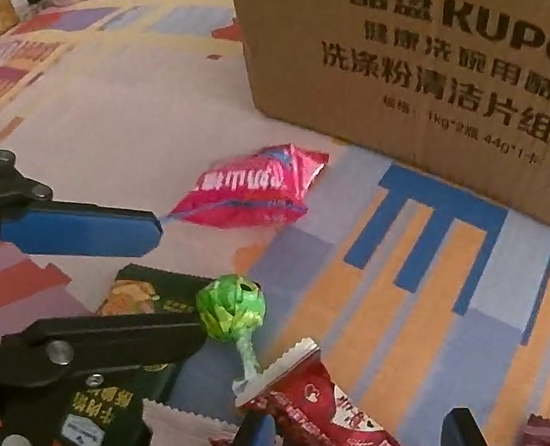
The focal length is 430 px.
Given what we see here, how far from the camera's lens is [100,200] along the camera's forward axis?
9.14 inches

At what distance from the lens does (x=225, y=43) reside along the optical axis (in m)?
0.326

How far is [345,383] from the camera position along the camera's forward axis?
14.4 cm

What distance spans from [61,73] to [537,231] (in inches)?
16.47

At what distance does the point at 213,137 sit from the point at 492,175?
152mm

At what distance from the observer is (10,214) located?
12.4 cm

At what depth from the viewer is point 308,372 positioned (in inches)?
5.06

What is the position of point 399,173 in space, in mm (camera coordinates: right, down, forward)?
(60, -25, 204)

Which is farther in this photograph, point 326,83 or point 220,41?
point 220,41

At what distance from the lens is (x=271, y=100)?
230mm

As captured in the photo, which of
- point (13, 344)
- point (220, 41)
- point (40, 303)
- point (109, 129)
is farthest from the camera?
point (220, 41)

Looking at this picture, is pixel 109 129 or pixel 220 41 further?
pixel 220 41

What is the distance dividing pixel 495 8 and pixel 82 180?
0.234 metres

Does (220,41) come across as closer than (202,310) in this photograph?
No

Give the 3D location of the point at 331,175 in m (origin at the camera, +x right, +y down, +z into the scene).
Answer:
(0.027, -0.024, 0.210)

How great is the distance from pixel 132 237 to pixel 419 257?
114 mm

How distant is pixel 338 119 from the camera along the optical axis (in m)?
0.210

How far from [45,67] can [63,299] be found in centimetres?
32.6

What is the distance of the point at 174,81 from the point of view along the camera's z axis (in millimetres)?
301

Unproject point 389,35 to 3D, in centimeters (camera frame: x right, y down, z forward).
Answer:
(4.1, -7.6, 15.5)

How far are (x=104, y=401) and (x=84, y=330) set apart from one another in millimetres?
61

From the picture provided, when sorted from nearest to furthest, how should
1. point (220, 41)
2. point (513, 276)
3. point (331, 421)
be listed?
1. point (331, 421)
2. point (513, 276)
3. point (220, 41)

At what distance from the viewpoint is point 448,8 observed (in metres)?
0.129
